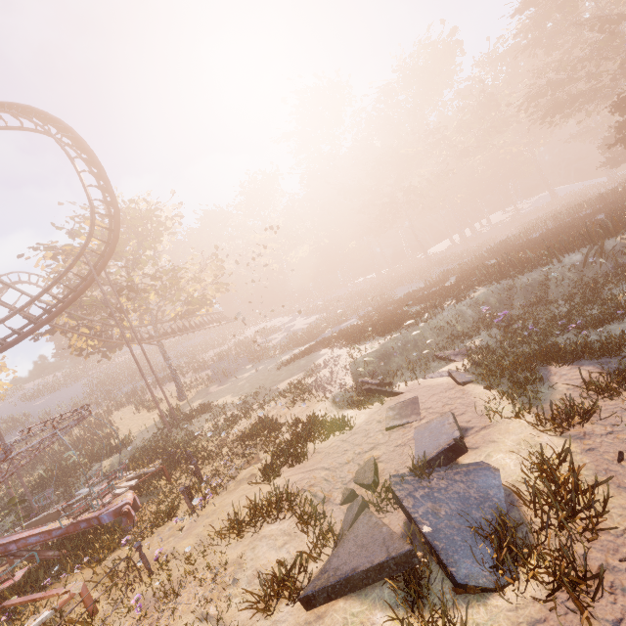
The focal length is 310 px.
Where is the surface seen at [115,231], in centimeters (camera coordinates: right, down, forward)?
(-1232, -510, 1956)

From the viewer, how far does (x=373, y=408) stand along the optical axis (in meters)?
10.8

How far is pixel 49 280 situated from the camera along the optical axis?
29.1 metres

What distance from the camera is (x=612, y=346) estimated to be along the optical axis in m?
7.27

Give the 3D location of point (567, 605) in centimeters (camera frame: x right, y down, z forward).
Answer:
(266, 306, 327)

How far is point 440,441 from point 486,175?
87.8 metres

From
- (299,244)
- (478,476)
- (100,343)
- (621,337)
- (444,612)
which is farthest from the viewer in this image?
(299,244)

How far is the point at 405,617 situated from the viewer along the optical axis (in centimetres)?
389

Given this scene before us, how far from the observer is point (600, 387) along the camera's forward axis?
6.00 m

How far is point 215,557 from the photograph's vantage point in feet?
20.6

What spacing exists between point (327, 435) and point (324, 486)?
2906mm

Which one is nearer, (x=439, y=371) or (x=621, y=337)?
(x=621, y=337)

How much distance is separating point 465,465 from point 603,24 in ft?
138

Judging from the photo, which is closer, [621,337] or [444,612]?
[444,612]

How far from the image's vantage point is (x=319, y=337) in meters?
33.1

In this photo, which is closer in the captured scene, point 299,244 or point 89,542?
point 89,542

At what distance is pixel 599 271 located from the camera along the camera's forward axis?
42.9ft

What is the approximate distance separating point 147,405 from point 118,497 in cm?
2340

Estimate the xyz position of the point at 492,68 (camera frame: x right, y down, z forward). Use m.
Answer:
(36.77, -50.00, 64.12)

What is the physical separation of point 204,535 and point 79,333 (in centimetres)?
2476

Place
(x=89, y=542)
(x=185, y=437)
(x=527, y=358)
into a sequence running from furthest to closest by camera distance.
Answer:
(x=185, y=437)
(x=89, y=542)
(x=527, y=358)

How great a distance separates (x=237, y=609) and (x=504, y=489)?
4.69 m

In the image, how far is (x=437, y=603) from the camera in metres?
3.88
